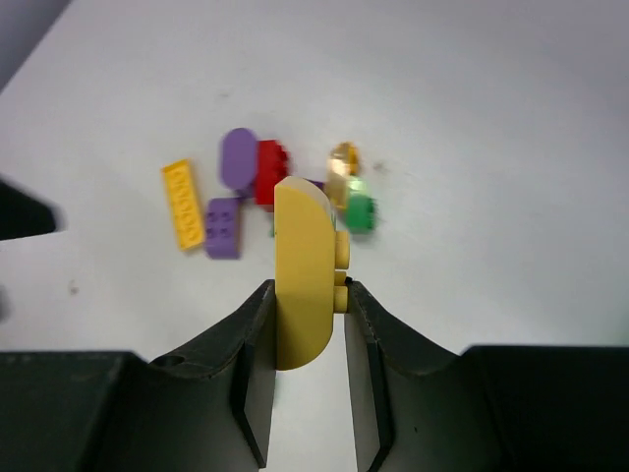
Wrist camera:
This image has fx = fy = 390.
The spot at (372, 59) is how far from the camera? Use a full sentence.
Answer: The spot at (372, 59) sits 39.1 cm from the camera.
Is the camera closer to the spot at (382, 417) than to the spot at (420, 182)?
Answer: Yes
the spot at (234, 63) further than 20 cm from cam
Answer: Yes
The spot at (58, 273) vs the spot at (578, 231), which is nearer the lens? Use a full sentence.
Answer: Between the spot at (578, 231) and the spot at (58, 273), the nearer to the camera turns out to be the spot at (578, 231).
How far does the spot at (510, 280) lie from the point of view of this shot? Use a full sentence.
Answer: The distance between the lens and the spot at (510, 280) is 32.4 cm.
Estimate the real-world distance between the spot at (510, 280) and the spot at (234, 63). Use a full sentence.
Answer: In the real scene, the spot at (510, 280) and the spot at (234, 63) are separated by 35.7 cm, point to point.
